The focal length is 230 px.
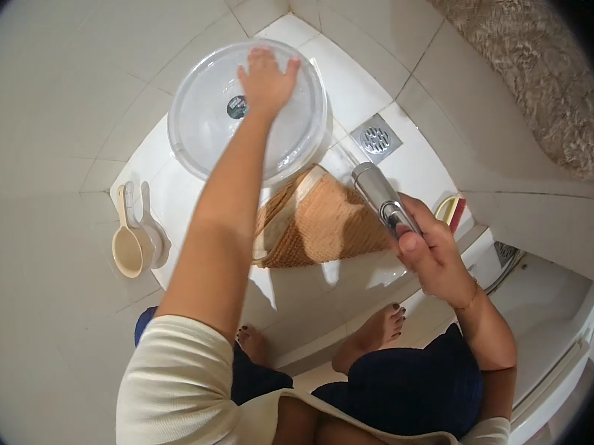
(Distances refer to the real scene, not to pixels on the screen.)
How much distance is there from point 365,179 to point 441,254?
0.096 m

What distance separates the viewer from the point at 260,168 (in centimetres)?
29.0

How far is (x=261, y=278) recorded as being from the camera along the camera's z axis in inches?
23.77

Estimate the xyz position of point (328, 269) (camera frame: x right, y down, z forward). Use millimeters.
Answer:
(83, 120, 580)

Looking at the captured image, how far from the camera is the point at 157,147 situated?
0.602 metres

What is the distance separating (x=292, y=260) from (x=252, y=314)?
0.761 ft

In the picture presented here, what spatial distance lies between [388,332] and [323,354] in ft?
0.604

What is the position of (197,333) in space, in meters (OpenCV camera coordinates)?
(-0.073, 0.083, 0.144)

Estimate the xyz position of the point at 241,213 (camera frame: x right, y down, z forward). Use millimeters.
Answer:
(-61, -10, 248)

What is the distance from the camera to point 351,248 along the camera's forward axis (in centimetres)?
53.7

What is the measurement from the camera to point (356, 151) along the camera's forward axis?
0.543 metres

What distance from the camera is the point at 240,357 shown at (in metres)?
0.411

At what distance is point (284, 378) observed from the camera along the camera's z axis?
415mm

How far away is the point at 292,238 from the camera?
51.4 centimetres

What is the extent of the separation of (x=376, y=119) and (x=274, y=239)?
0.404 meters

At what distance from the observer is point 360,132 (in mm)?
538
